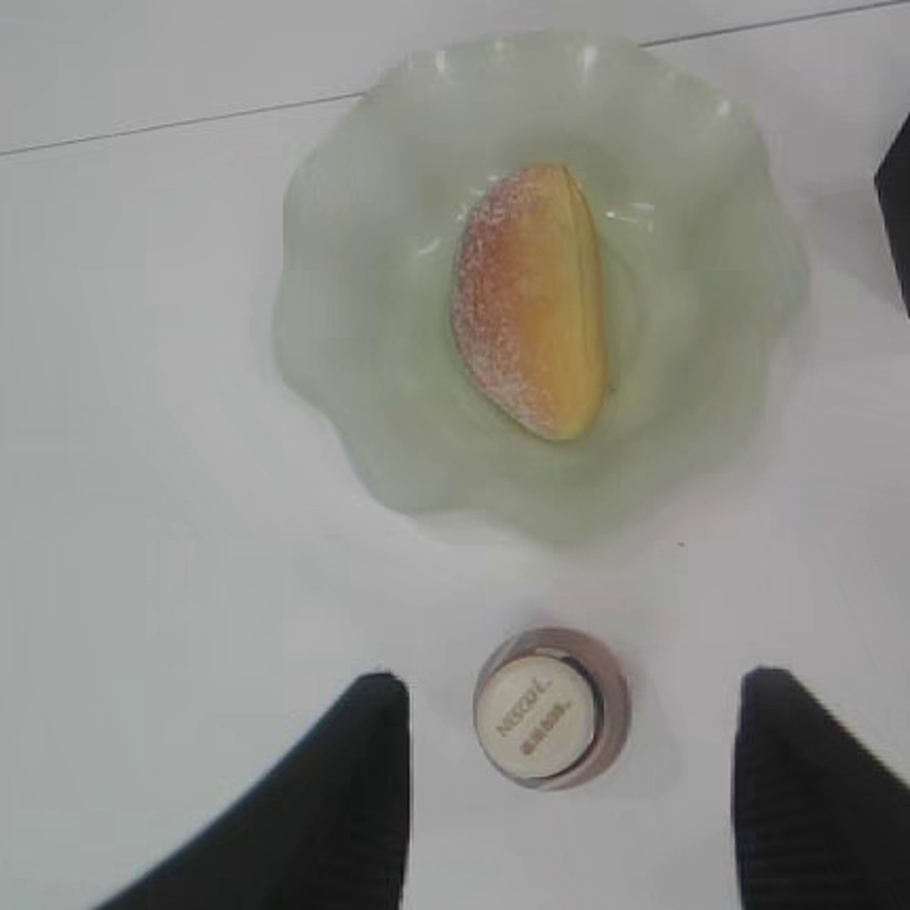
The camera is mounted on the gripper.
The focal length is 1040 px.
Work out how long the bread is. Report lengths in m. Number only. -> 0.108
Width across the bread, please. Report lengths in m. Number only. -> 0.061
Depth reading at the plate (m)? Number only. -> 0.459
